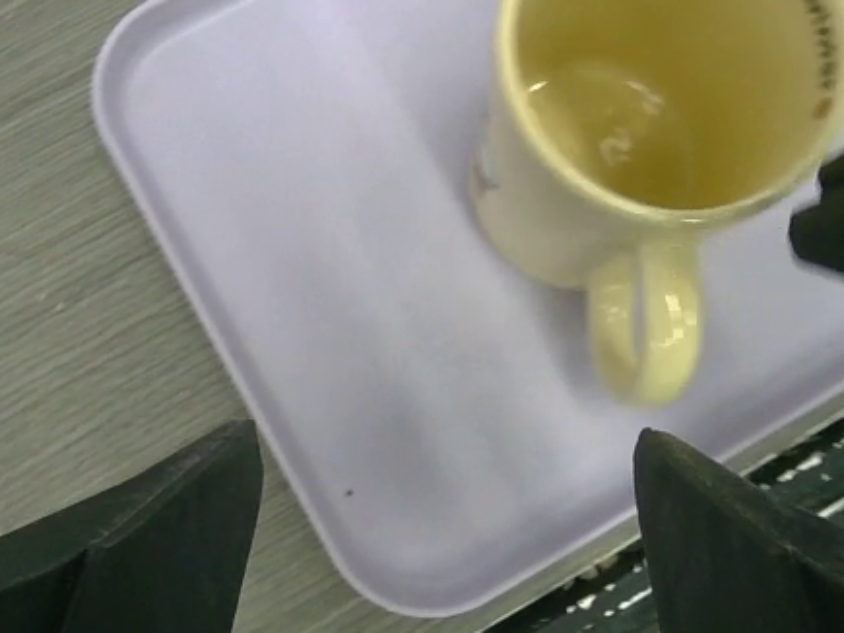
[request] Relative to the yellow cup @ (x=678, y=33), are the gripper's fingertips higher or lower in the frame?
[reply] Lower.
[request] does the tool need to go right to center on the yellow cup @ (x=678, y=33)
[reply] Yes.
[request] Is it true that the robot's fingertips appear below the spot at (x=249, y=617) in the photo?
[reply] No.
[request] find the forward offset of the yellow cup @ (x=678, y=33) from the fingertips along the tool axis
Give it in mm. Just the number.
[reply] 124
